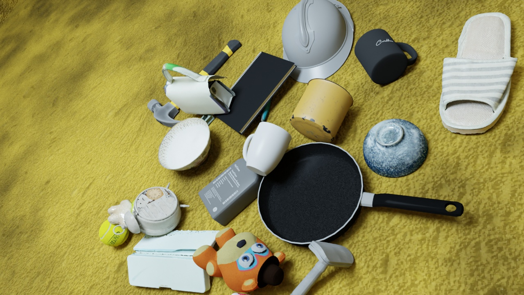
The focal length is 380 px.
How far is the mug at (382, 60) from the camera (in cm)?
77.6
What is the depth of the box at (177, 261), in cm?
77.7
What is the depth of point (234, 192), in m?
0.77
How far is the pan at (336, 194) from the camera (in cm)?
66.2
